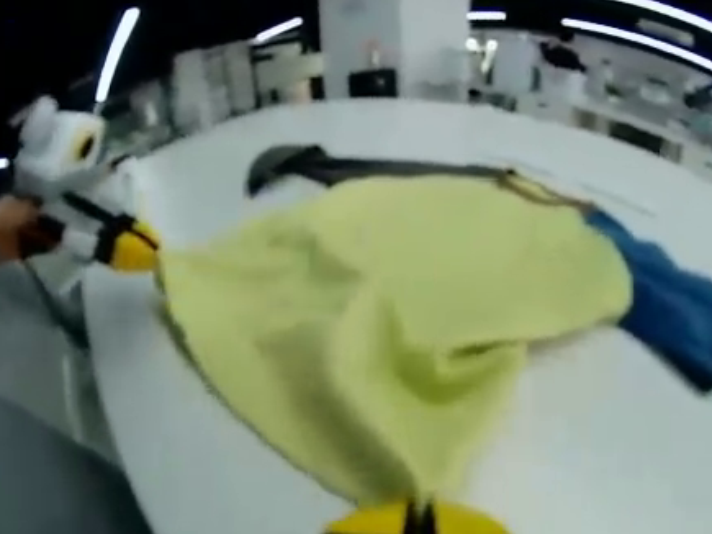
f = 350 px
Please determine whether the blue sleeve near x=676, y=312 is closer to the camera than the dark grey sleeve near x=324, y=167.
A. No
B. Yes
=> B
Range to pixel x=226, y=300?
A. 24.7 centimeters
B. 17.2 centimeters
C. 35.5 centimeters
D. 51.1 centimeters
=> A
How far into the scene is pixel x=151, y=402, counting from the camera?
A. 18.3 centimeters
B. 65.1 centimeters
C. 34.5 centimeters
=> A
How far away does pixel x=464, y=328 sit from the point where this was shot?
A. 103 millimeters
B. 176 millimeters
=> B
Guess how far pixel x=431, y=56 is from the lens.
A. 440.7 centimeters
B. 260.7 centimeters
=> B
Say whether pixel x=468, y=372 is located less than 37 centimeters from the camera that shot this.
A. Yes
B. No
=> A
